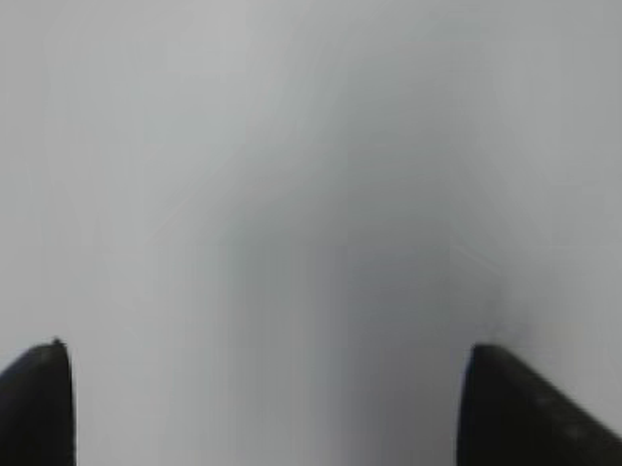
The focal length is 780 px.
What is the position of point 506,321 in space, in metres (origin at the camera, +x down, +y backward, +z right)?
(0.032, -0.300, 0.072)

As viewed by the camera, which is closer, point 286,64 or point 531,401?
point 531,401

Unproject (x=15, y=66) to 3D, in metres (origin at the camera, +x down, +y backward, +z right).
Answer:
(-0.062, -0.283, -0.110)

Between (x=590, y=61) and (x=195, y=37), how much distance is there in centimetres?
14.3

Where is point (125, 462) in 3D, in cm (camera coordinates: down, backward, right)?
(8.9, -30.6, -7.2)

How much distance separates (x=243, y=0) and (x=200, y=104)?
41 mm

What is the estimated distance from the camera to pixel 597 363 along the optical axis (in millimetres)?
304

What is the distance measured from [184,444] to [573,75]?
7.84 inches

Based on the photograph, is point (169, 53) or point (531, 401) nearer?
point (531, 401)

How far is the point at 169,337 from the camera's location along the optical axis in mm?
298

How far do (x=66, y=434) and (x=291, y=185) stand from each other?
0.188 metres

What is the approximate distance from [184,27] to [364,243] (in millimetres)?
105

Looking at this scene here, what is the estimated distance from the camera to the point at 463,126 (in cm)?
29.2

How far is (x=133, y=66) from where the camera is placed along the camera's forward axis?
0.285 meters

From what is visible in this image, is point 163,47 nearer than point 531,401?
No

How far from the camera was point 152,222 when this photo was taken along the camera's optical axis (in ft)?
0.958

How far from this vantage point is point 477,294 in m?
0.298

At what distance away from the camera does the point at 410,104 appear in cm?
29.0

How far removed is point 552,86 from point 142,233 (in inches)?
6.28

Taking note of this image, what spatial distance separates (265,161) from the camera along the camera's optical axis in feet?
0.954

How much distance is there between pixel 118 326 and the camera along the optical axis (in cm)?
29.7
